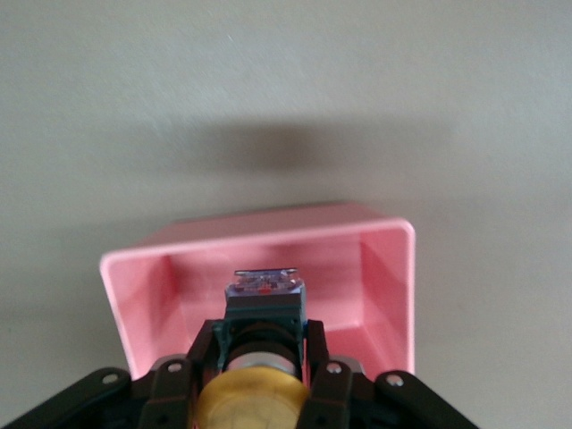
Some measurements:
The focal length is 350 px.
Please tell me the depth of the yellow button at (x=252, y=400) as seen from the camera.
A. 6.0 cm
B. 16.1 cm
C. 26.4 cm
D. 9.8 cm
D. 9.8 cm
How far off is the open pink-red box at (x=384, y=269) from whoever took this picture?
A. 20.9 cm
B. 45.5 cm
A. 20.9 cm
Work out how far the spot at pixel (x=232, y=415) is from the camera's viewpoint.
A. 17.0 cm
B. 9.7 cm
B. 9.7 cm
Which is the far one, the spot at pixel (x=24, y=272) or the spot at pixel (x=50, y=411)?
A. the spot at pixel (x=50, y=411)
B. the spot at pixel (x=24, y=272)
B. the spot at pixel (x=24, y=272)
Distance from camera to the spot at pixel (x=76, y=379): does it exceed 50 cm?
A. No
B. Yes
A. No
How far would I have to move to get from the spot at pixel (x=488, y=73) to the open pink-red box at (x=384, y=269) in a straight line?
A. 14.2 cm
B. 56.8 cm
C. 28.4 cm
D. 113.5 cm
A. 14.2 cm
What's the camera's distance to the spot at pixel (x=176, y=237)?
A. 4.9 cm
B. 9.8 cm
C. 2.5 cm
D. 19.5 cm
D. 19.5 cm
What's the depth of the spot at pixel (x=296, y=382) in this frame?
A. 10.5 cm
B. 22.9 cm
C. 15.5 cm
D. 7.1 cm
A. 10.5 cm
